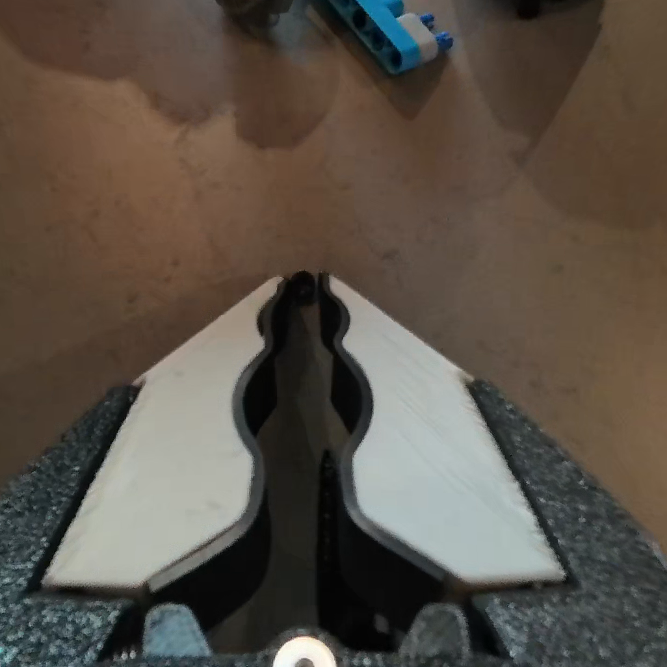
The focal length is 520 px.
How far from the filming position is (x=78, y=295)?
0.15m

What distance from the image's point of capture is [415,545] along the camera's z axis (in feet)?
0.22

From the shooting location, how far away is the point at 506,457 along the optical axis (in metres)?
0.08

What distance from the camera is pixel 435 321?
0.516 feet

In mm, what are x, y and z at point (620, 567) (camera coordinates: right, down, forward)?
(35, 29, 66)

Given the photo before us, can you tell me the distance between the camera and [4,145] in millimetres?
157

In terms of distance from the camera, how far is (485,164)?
0.16 meters

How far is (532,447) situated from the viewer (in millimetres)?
83

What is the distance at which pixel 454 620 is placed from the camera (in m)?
0.06

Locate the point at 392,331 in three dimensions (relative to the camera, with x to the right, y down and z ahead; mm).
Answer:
(12, 0, 110)

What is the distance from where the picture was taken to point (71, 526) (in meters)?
0.07
